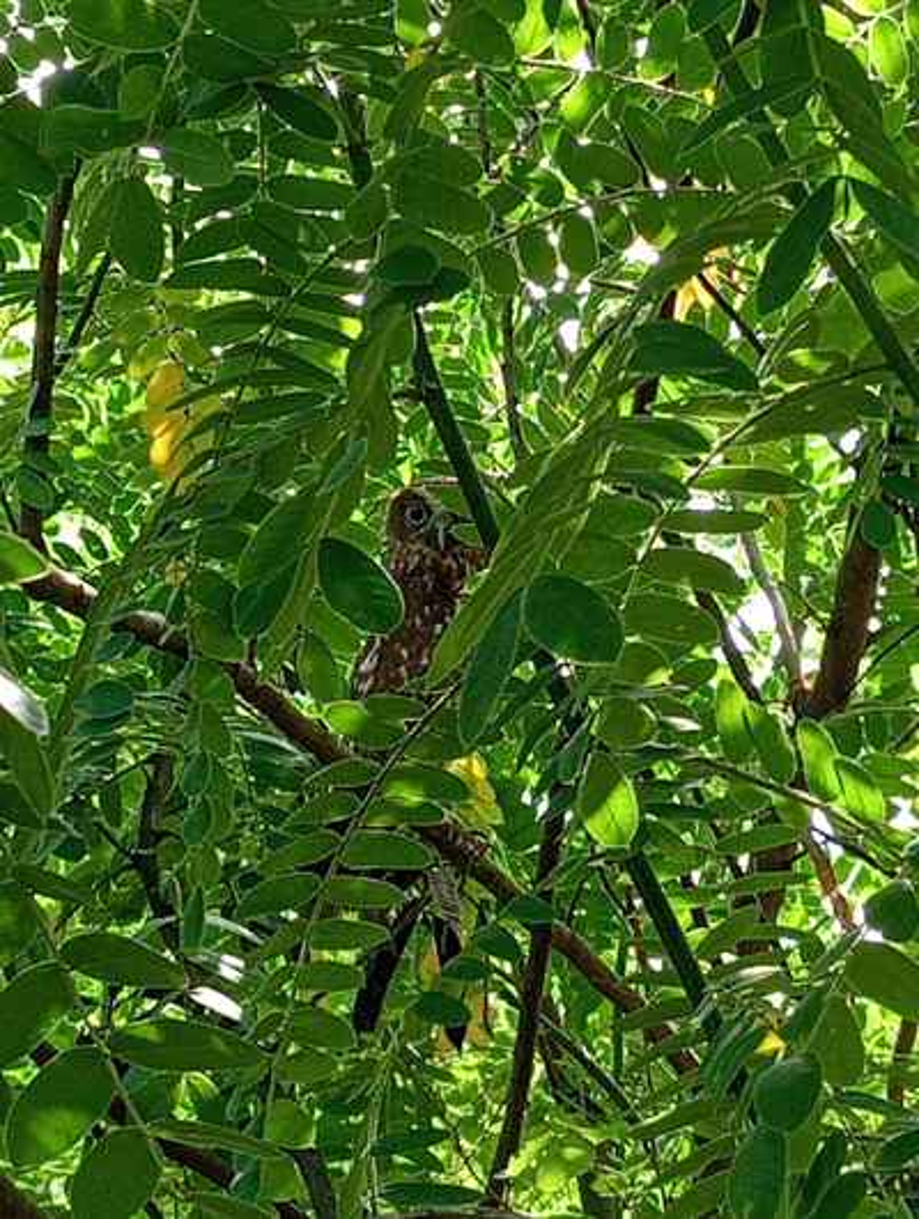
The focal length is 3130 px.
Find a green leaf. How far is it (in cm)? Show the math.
Position in the image: (184, 1047)
Edge pixels: (109, 1041), (263, 1057)
Size in the image = √((263 − 109)² + (1057 − 1041)²) = 155 px
Physical size ≈ 5.4 cm
Distance = focal length × physical size ÷ size in the image = 3130 × 5.4 ÷ 155 = 109.0 cm
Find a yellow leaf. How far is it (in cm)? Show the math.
Position in the image: (476, 790)
Edge pixels: (467, 756), (488, 825)
Size in the image = √((488 − 467)² + (825 − 756)²) = 72 px
Physical size ≈ 3.6 cm
Distance = focal length × physical size ÷ size in the image = 3130 × 3.6 ÷ 72 = 156.5 cm
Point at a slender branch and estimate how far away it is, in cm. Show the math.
Position in the image: (331, 749)
Edge pixels: (51, 570), (694, 1061)
Size in the image = √((694 − 51)² + (1061 − 570)²) = 809 px
Physical size ≈ 41.2 cm
Distance = focal length × physical size ÷ size in the image = 3130 × 41.2 ÷ 809 = 159.4 cm
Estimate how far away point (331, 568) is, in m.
1.158
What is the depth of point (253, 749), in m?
1.496
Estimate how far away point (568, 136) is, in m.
1.353
